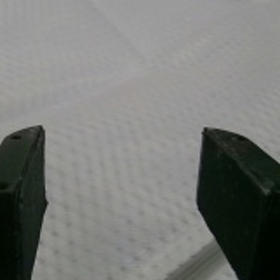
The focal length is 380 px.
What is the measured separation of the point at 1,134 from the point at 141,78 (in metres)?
0.10

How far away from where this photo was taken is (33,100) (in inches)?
7.92

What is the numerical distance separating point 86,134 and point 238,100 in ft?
0.38

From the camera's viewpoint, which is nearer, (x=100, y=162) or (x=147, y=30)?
(x=100, y=162)

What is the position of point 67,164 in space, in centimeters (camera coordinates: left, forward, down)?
(3.7, 18.5, 1.2)

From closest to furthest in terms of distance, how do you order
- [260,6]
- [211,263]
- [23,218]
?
[23,218]
[211,263]
[260,6]

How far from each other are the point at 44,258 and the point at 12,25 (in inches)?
5.88

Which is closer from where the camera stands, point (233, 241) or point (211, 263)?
point (233, 241)

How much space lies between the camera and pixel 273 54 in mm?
316

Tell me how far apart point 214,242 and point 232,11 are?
0.717 feet

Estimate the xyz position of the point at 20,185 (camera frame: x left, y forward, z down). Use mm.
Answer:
(25, 75, 9)

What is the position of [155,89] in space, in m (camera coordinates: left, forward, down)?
(-0.009, 0.240, -0.031)

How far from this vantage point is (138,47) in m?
0.26

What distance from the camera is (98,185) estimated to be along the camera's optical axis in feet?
0.60

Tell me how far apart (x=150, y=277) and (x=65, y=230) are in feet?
0.14

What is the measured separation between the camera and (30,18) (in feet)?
0.79

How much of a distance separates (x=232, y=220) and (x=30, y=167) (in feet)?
0.16

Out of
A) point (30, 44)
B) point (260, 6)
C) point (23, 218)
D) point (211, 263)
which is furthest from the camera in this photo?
point (260, 6)

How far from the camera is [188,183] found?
0.674 ft

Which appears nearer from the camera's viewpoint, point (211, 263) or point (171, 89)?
point (211, 263)

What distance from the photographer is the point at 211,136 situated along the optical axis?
10.1 centimetres

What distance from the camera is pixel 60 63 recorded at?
225 millimetres

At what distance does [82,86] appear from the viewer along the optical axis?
0.723 feet
